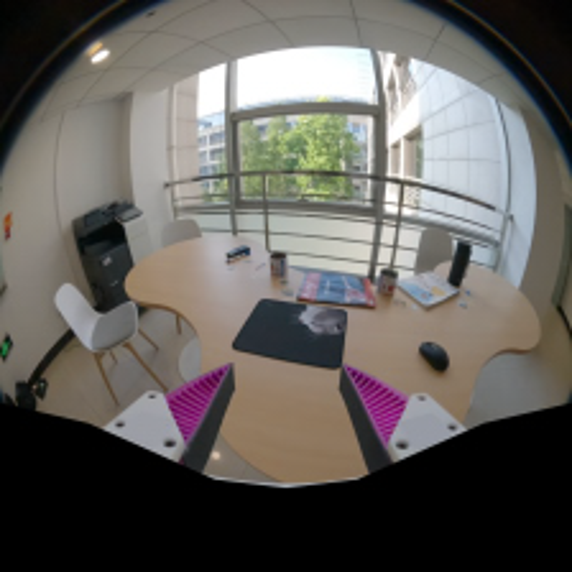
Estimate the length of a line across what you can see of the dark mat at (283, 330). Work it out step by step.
True size: about 28.5 cm
Opposite edges: (247, 324), (342, 340)
Apparent size = sqrt((342 - 247)^2 + (340 - 324)^2) = 96 px
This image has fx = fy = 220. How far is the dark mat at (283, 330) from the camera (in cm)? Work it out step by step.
Depth = focal length * true size / apparent size = 220 * 28.5 / 96 = 65.3 cm
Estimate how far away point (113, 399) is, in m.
1.022
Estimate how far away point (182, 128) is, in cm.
225.8
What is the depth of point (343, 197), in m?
1.962
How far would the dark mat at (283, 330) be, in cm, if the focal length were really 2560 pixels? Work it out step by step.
Depth = focal length * true size / apparent size = 2560 * 28.5 / 96 = 760.0 cm
